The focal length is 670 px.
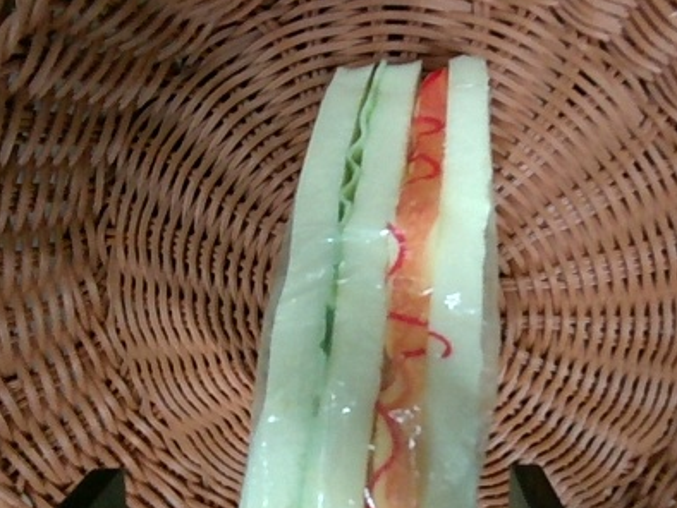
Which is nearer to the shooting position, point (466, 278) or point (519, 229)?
point (466, 278)

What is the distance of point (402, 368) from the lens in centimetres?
14.7

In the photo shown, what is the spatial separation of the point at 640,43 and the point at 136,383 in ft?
0.696

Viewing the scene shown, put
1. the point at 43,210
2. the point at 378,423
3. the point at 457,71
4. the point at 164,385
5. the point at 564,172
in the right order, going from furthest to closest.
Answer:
the point at 164,385
the point at 43,210
the point at 564,172
the point at 457,71
the point at 378,423

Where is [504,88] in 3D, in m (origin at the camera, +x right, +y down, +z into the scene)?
(0.052, -0.052, 0.203)

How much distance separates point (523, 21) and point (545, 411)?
0.437 ft

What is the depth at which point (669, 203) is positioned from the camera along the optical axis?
8.04 inches

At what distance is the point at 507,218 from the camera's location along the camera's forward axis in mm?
214

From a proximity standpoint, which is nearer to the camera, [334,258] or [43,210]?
[334,258]

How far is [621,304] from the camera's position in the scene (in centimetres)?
21.4

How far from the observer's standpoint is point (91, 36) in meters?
0.200

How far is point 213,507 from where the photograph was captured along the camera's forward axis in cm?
27.3

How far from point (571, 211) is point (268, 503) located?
0.129 m

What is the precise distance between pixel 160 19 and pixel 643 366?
0.194 m

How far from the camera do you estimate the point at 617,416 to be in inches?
9.03

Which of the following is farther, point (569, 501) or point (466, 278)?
point (569, 501)

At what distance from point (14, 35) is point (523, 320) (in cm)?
17.3

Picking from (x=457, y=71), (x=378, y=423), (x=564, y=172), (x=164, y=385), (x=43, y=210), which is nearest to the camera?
(x=378, y=423)

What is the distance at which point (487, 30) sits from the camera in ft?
0.652

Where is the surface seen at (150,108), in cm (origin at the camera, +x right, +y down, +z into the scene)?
(-6.2, -4.9, 22.8)

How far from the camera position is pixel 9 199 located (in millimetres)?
220

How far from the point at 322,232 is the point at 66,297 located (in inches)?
4.89

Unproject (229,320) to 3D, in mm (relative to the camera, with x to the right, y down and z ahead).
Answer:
(-38, 23, 247)
